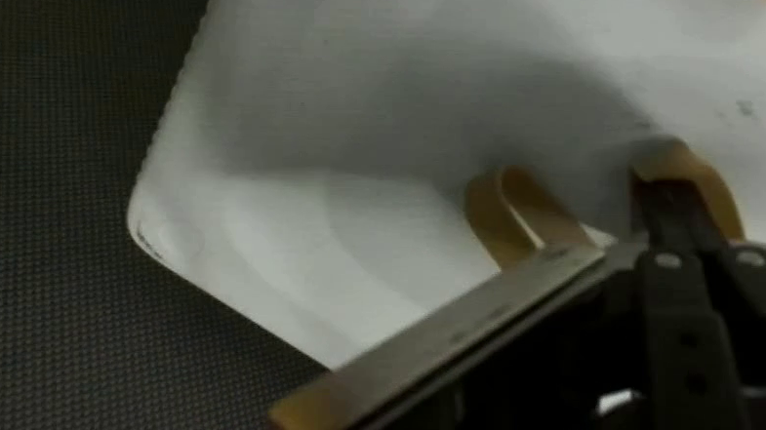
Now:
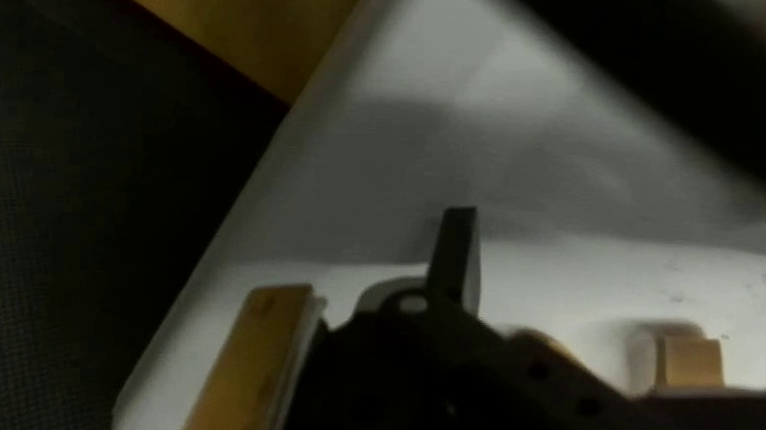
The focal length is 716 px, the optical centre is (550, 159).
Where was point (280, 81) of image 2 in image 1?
out of view
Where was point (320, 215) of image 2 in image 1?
[281, 3]
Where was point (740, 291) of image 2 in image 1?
[709, 113]
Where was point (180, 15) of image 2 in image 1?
out of view
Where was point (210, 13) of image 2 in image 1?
out of view
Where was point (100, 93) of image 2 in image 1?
out of view
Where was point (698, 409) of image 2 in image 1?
on the gripper
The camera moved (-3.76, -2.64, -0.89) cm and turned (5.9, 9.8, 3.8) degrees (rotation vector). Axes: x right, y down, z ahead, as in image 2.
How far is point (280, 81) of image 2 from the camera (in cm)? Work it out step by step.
Match in image 1: out of view, so can't triangulate
Depth by eye ≈ 31.7 cm
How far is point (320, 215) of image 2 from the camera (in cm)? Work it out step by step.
Match in image 1: (281, 3)
Lens distortion: small
With the camera's turn undone = (281, 3) rotated by (-5.9, -9.8, -3.8) degrees = (128, 93)
Shift in x = 128 - 320 = -192 px
Pixels from centre = 128 - 550 = -422 px
Depth = (focal length · move right - pixels from centre · move ahead) / shift = (716 · (-3.76) - (-422) · (-0.89)) / (-192) = (-2692.16 - 375.58) / (-192) = -3067.74 / (-192) = 16.0 cm
